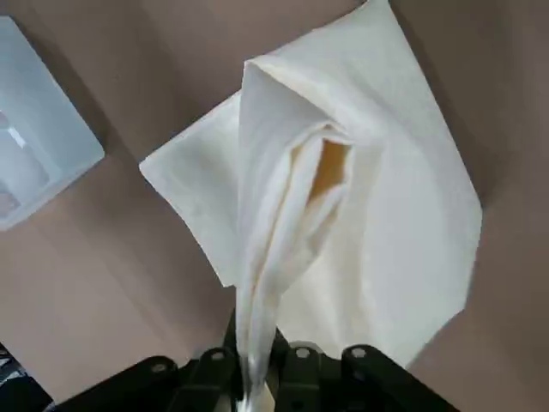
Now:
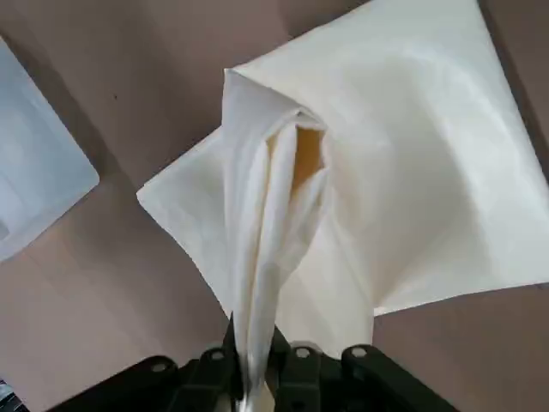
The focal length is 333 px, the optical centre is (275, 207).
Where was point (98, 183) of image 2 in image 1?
[103, 157]
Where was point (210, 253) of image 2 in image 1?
[202, 218]
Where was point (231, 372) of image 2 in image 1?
on the gripper
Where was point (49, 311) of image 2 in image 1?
[50, 275]
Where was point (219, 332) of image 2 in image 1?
[208, 287]
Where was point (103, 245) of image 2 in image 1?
[105, 213]
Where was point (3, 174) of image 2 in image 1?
[24, 147]
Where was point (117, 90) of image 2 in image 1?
[123, 77]
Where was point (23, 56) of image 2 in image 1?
[36, 42]
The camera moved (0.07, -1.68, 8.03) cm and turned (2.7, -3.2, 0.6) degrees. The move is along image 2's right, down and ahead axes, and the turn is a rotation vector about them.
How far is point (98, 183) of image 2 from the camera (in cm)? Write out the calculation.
Match in image 1: (103, 157)
Lens distortion: small
With the camera's turn undone = (103, 157) rotated by (-2.7, 3.2, -0.6) degrees = (126, 176)
Shift in x = 126 - 98 = 28 px
Pixels from centre = 126 - 275 = -149 px
Depth = (focal length * move right - pixels from centre * move ahead) / shift = (333 * 0.07 - (-149) * 8.03) / 28 = (23.31 - (-1196.47)) / 28 = 1219.78 / 28 = 43.6 cm
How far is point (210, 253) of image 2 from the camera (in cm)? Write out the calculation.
Match in image 1: (202, 218)
Lens distortion: small
With the camera's turn undone = (202, 218) rotated by (-2.7, 3.2, -0.6) degrees = (221, 234)
Shift in y = 234 - 253 = -19 px
Pixels from centre = 234 - 207 = 27 px
Depth = (focal length * move down - pixels from centre * move ahead) / shift = (333 * (-1.68) - 27 * 8.03) / (-19) = (-559.44 - 216.81) / (-19) = -776.25 / (-19) = 40.9 cm
